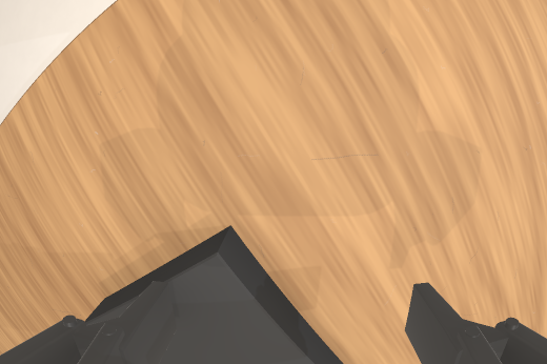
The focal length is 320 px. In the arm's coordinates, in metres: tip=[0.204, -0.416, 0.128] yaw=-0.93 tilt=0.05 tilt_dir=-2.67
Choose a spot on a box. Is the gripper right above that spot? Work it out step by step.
Box: at (237, 339)
Where the gripper would land: (291, 271)
Offset right in the image: about -0.022 m
Offset up in the image: about -0.018 m
Image right, in the arm's axes = (cos(yaw), sin(yaw)) = (cos(-0.93), sin(-0.93)) = (0.598, -0.802)
Image up, in the arm's axes = (-sin(yaw), cos(yaw)) = (0.802, 0.598)
Move = offset right * image right + offset up * image up = -0.022 * (0.598, -0.802) + (-0.018) * (0.802, 0.598) = (-0.028, 0.007) m
Target = tip + move = (0.204, -0.416) + (-0.028, 0.007) = (0.176, -0.409) m
Length of the move = sqrt((-0.028)^2 + 0.007^2) = 0.029 m
Lined up (within 0.02 m)? 0.029 >= 0.02, so no
